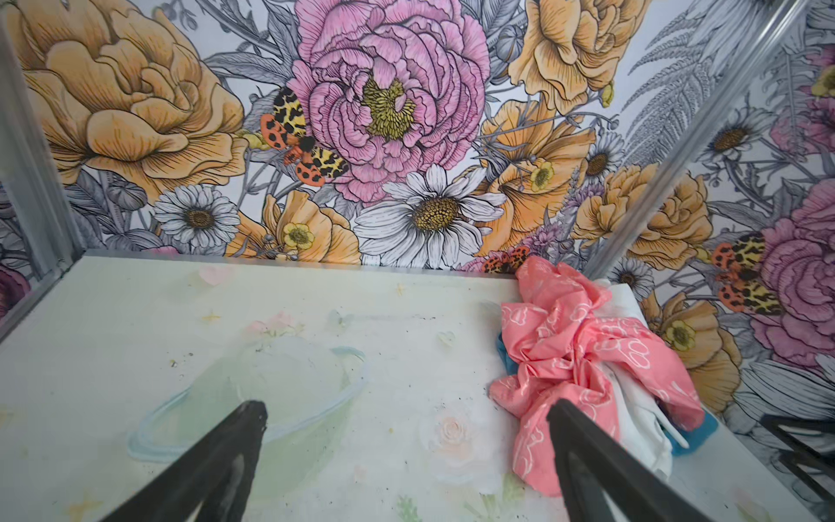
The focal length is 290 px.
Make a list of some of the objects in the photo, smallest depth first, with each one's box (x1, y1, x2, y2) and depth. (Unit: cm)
white cloth: [595, 284, 688, 481], 37.8 cm
pale green face mask: [128, 336, 367, 499], 39.4 cm
pink patterned cloth: [489, 257, 705, 496], 43.5 cm
blue cloth: [665, 412, 718, 456], 48.8 cm

